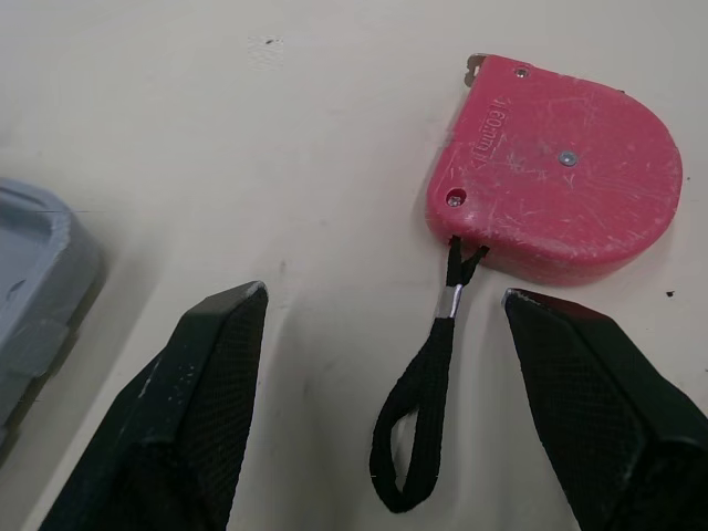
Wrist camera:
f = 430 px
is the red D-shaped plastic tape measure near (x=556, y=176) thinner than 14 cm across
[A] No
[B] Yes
B
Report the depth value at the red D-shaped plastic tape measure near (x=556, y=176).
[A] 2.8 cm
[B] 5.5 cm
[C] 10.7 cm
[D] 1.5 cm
C
